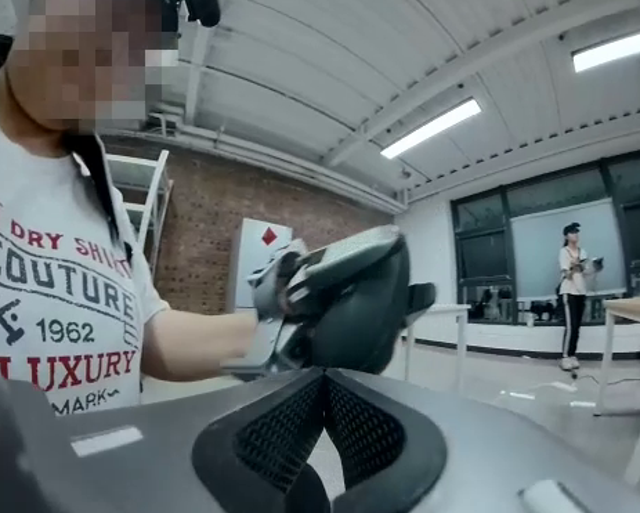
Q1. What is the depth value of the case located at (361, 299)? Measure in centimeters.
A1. 13.8 cm

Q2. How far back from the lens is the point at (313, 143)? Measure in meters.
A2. 2.717 m

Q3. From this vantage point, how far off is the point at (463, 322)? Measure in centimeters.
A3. 130.2 cm

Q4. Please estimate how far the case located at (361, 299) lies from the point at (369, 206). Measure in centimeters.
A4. 386.4 cm

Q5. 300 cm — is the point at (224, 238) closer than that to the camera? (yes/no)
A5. yes

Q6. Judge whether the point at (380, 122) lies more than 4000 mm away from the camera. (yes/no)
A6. no

